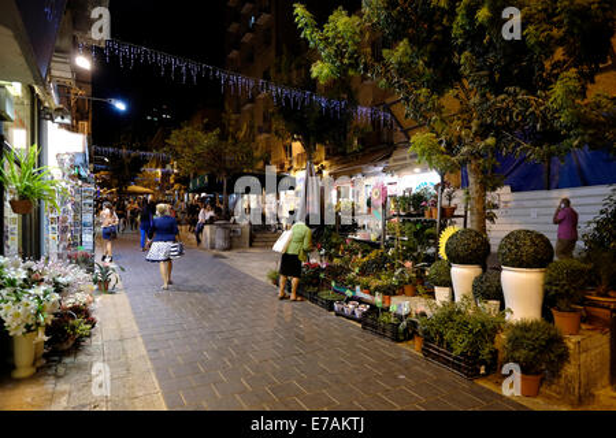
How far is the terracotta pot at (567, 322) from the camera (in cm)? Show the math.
Opposite edges: (553, 322), (580, 322)
Actual size ≈ 29.4 cm
Size in pixels = 580 - 553 = 27 px
Focal length ≈ 360 px
Distance = focal length × actual size / size in pixels = 360 × 29.4 / 27 = 392.0 cm
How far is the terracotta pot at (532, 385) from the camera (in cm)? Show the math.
Opposite edges: (531, 374), (531, 397)
Actual size ≈ 22.7 cm
Size in pixels = 397 - 374 = 23 px
Distance = focal length × actual size / size in pixels = 360 × 22.7 / 23 = 355.3 cm
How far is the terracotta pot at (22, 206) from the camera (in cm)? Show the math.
Opposite edges: (9, 205), (33, 206)
Actual size ≈ 33.9 cm
Size in pixels = √((33 - 9)² + (206 - 205)²) = 24 px
Distance = focal length × actual size / size in pixels = 360 × 33.9 / 24 = 508.5 cm
